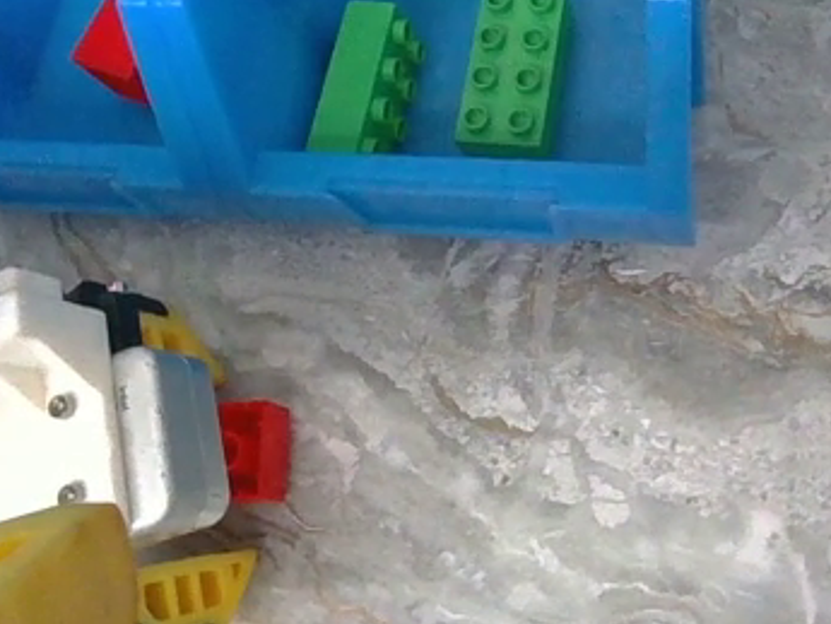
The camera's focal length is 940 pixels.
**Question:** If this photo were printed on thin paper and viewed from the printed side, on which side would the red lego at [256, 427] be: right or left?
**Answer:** Left.

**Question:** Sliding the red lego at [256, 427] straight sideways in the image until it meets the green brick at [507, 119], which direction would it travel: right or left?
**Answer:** Right.

